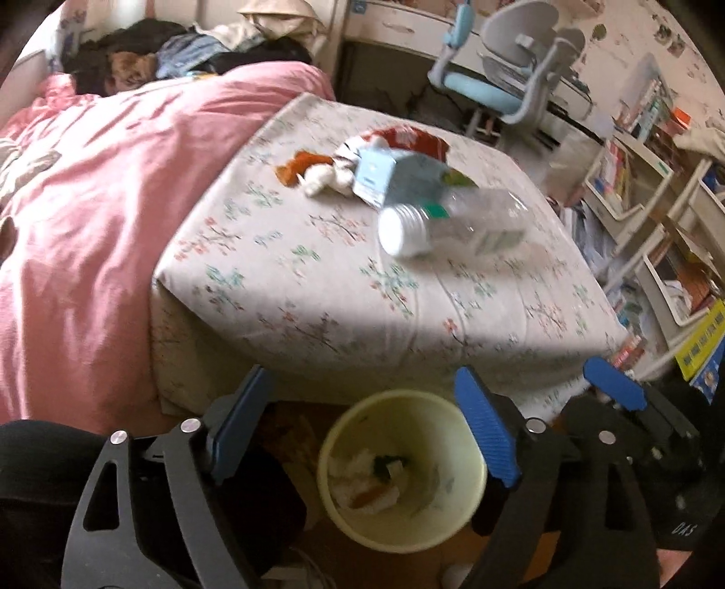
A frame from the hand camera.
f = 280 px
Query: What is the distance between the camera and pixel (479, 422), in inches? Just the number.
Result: 3.4
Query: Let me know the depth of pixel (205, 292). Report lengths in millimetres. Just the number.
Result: 182
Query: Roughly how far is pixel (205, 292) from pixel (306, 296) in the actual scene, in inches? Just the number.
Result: 3.0
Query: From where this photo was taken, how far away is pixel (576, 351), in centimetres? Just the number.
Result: 21.8
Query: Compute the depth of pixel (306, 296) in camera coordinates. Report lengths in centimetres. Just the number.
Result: 19.0
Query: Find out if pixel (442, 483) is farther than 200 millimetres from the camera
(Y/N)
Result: Y
